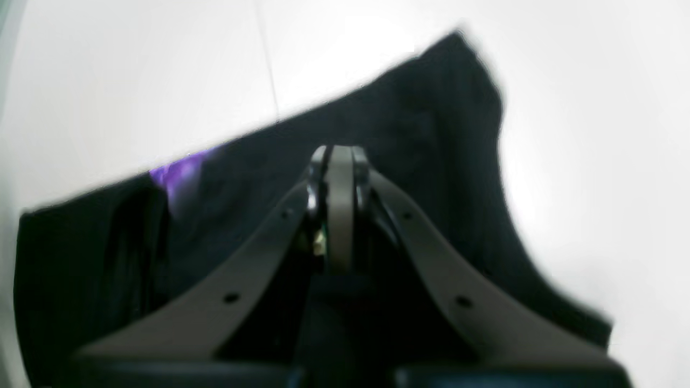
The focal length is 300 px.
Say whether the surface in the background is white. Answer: Yes, it is white
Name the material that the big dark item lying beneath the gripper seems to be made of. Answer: Fabric
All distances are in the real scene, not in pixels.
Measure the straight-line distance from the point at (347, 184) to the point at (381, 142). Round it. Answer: approximately 11 cm
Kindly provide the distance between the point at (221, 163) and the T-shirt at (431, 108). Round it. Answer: approximately 17 cm
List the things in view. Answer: Gripper, dark cloth garment, white surface
